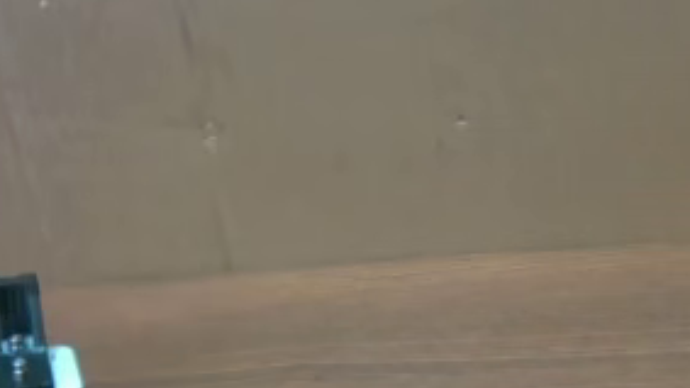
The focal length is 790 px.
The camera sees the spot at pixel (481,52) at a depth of 58.3 cm.
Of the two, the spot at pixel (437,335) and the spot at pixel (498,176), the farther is the spot at pixel (498,176).
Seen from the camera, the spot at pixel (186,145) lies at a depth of 63.7 cm.
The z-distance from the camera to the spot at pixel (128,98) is 63.2 cm.
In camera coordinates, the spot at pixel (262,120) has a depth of 62.2 cm.
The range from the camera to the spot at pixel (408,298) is 57.2 cm.
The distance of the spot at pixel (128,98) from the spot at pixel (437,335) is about 29.8 cm.
